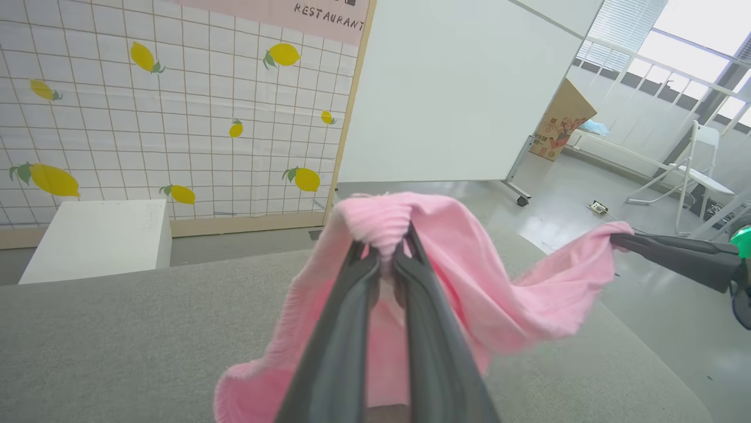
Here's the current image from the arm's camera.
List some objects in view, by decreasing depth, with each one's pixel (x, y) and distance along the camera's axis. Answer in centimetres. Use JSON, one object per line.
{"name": "cardboard box", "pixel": [568, 108], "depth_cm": 230.2}
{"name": "whiteboard", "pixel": [448, 90], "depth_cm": 110.1}
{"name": "lemon print backdrop", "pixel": [219, 108], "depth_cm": 68.0}
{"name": "white box", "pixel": [83, 239], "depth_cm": 58.9}

